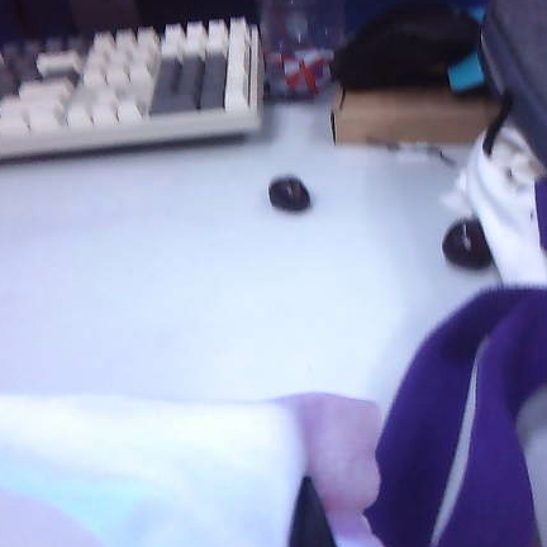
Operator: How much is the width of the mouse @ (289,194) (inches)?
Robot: 1 in.
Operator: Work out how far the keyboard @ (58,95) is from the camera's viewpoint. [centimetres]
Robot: 46 cm.
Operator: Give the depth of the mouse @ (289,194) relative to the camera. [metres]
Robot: 0.39 m.
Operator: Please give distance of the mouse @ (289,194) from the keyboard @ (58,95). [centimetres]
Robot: 22 cm.
